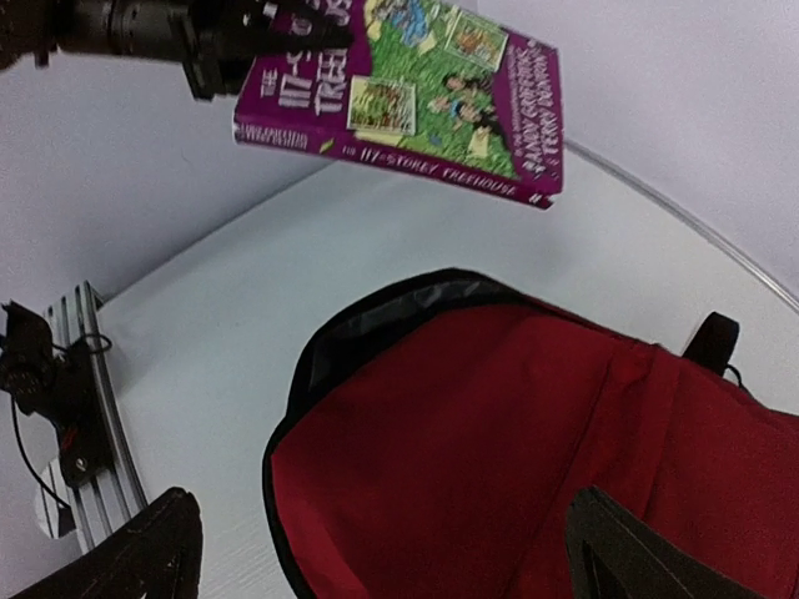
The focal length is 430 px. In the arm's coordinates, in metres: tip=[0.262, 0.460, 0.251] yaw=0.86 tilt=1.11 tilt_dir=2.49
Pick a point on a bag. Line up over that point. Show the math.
Bag: at (458, 404)
Spot straight below the gripper: (423, 550)
Offset right in the image ≈ 0.026 m
Offset up in the image ≈ 0.095 m
Image right, in the arm's axes = (cos(yaw), sin(yaw)) = (cos(0.86), sin(0.86)) = (0.652, 0.758)
Image up, in the arm's axes = (-sin(yaw), cos(yaw)) = (-0.758, 0.652)
Move = offset right × image right + offset up × image up = 0.026 × (0.652, 0.758) + 0.095 × (-0.758, 0.652) = (-0.055, 0.082) m
New position = tip + move = (0.262, 0.460) + (-0.055, 0.082) = (0.207, 0.542) m
Distance to move = √((-0.055)² + 0.082²) = 0.099 m
Lined up already (within 0.02 m)? 0.099 ≥ 0.02, so no
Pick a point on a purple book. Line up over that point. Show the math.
Purple book: at (440, 94)
Spot straight below the gripper: (423, 550)
Offset right in the image ≈ 0.027 m
Offset up in the image ≈ 0.223 m
Image right, in the arm's axes = (cos(yaw), sin(yaw)) = (cos(0.86), sin(0.86)) = (0.652, 0.758)
Image up, in the arm's axes = (-sin(yaw), cos(yaw)) = (-0.758, 0.652)
Move = offset right × image right + offset up × image up = 0.027 × (0.652, 0.758) + 0.223 × (-0.758, 0.652) = (-0.151, 0.166) m
New position = tip + move = (0.262, 0.460) + (-0.151, 0.166) = (0.111, 0.626) m
Distance to move = √((-0.151)² + 0.166²) = 0.224 m
Lined up already (within 0.02 m)? 0.224 ≥ 0.02, so no
